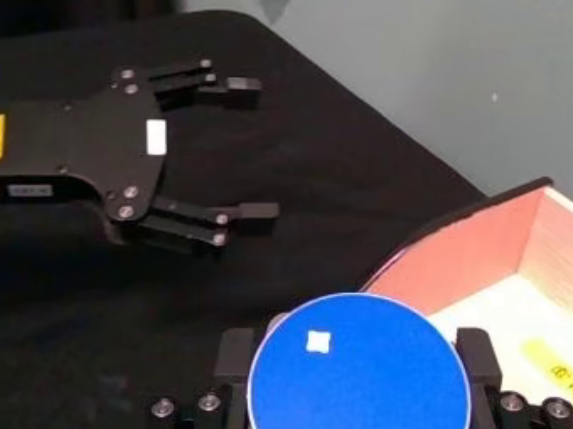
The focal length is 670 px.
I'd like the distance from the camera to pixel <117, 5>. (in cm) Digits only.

90.6

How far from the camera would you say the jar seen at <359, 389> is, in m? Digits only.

0.142

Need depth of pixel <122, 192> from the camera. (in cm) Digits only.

29.6

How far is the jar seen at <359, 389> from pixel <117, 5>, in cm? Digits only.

86.7

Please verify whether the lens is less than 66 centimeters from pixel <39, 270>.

Yes.

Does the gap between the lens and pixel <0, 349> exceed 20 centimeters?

Yes.

